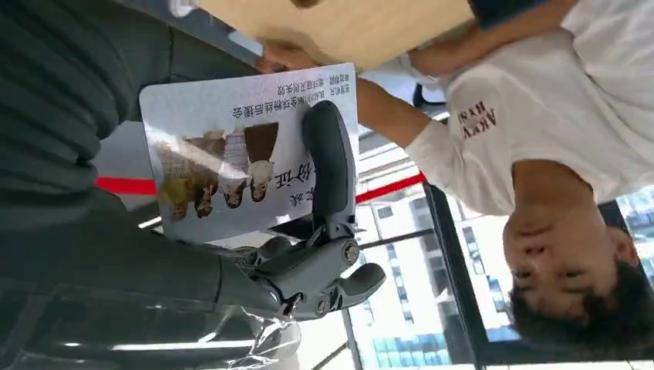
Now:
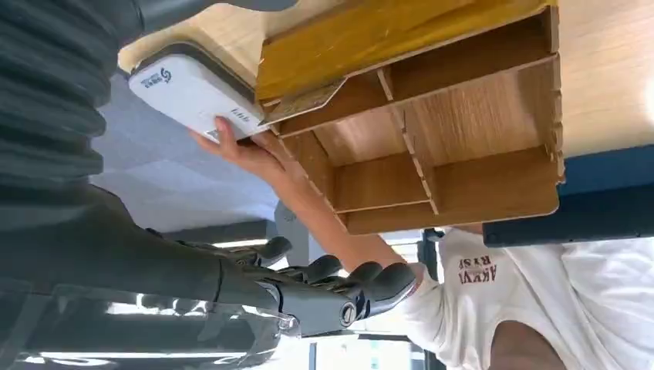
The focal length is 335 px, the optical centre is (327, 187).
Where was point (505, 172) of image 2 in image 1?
out of view
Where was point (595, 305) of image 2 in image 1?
[616, 84]
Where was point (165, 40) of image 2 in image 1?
out of view
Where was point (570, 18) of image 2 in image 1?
out of view
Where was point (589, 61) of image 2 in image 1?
out of view
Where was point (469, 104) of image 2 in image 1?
out of view
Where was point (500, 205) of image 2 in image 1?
out of view
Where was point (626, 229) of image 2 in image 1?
out of view
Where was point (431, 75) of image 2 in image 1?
out of view
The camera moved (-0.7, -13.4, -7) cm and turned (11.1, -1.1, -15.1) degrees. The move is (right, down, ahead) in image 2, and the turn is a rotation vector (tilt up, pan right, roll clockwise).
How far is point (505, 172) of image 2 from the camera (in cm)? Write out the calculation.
Match in image 1: out of view, so can't triangulate
Depth: about 29.2 cm
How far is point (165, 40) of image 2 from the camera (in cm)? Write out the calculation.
Match in image 1: out of view, so can't triangulate
Depth: about 29.7 cm
